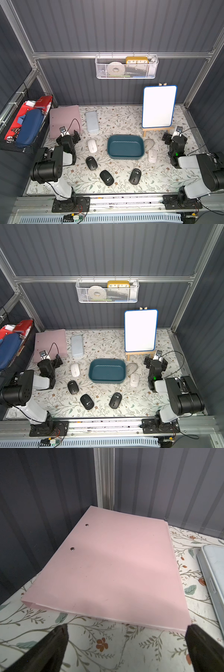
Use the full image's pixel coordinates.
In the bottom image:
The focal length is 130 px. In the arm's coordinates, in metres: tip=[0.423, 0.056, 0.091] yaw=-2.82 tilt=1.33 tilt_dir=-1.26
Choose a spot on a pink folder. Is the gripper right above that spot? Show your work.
Pink folder: pixel (116, 568)
Spot straight below the gripper: (121, 660)
Offset right in the picture ~ -0.012 m
Offset up in the picture ~ 0.126 m
Picture right, in the arm's axes = (cos(yaw), sin(yaw)) = (cos(-2.82), sin(-2.82)) = (-0.949, -0.316)
Picture up, in the arm's axes = (-sin(yaw), cos(yaw)) = (0.316, -0.949)
Move = offset right * picture right + offset up * picture up = -0.012 * (-0.949, -0.316) + 0.126 * (0.316, -0.949) = (0.051, -0.116) m
Goal = tip + move = (0.423, 0.056) + (0.051, -0.116) = (0.474, -0.060) m
Distance to move = sqrt(0.051**2 + (-0.116)**2) = 0.127 m
Lined up (within 0.02 m)? 0.127 >= 0.02, so no
